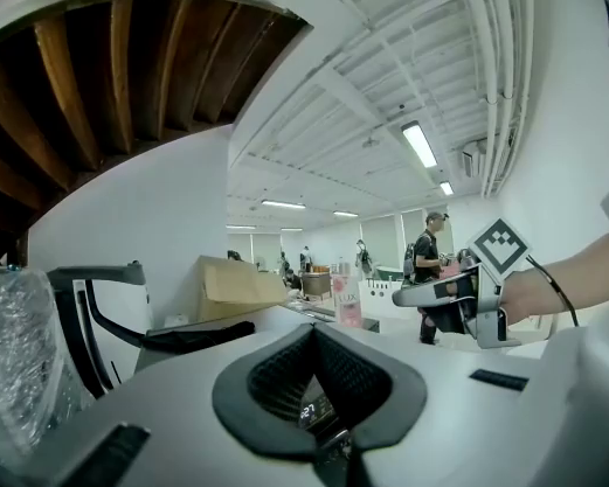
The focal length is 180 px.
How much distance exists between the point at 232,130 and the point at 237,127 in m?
0.151

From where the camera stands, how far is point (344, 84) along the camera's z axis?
117.1 centimetres

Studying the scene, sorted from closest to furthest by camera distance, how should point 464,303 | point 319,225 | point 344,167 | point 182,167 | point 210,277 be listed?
point 464,303 < point 210,277 < point 182,167 < point 344,167 < point 319,225

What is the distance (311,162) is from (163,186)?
221.0 centimetres

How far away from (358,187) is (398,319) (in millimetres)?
2896

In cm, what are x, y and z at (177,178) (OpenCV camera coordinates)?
(-110.5, -56.4, 127.9)

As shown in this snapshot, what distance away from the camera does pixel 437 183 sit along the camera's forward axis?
3282 millimetres

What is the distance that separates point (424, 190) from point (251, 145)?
13.572 ft

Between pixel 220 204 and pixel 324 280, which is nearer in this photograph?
pixel 220 204

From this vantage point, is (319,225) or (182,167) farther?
(319,225)

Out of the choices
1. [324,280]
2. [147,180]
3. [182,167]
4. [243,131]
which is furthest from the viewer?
[324,280]

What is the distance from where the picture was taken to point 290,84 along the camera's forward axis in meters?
1.052

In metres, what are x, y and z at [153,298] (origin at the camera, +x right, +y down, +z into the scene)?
(-1.194, 0.441, 1.117)

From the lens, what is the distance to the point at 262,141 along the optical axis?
2.113 meters

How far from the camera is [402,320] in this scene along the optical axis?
109.49 inches

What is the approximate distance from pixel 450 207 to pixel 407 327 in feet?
11.685

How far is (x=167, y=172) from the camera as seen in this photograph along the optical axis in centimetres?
121.4

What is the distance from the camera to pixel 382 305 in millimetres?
3179

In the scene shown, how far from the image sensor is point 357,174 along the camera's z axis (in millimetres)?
3214

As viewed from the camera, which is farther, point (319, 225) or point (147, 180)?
point (319, 225)

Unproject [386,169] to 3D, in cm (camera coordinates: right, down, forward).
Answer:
(152.6, -137.3, 296.0)

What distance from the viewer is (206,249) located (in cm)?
148.4

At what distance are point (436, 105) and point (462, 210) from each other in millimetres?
3611
